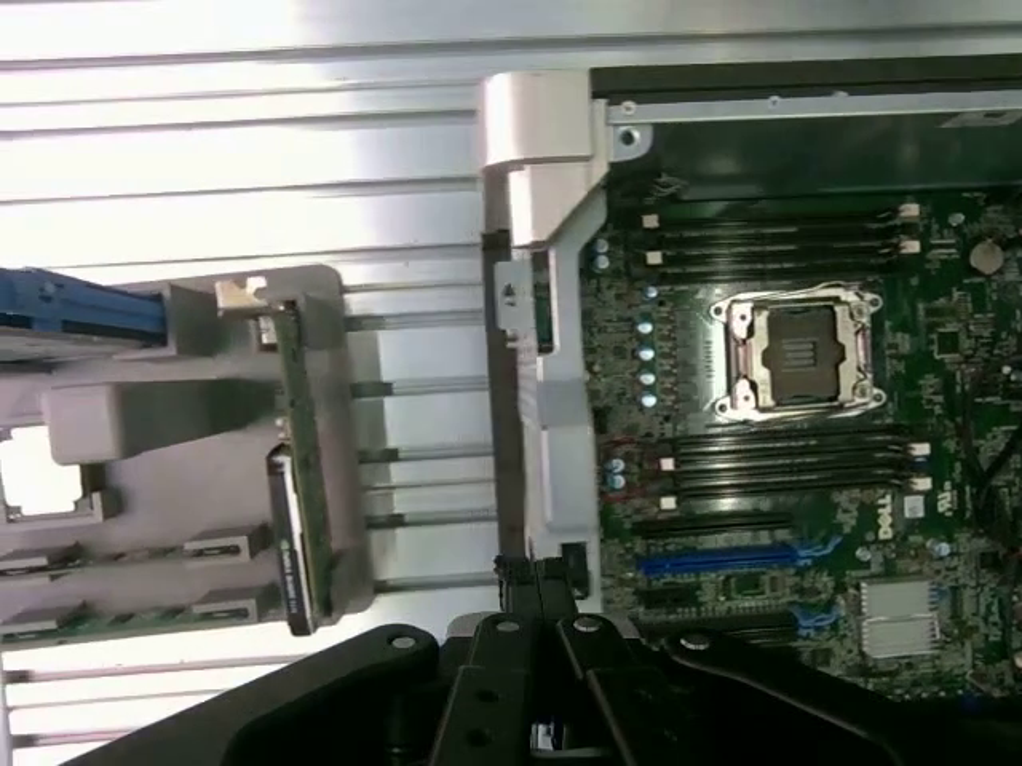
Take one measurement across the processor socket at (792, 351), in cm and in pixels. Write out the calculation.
Actual span ≈ 8.4 cm
Endpoints: (729, 355), (869, 348)
Span in pixels = √((869 - 729)² + (355 - 348)²) = 140 px
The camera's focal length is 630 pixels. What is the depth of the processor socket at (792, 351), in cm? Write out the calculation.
Distance from the camera = focal length · actual span / span in pixels = 630 · 8.4 / 140 = 37.8 cm
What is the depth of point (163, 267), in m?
0.370
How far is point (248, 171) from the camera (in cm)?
37.2
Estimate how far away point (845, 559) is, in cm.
37.4
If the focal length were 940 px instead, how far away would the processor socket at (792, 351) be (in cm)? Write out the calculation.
Distance from the camera = focal length · actual span / span in pixels = 940 · 8.4 / 140 = 56.4 cm
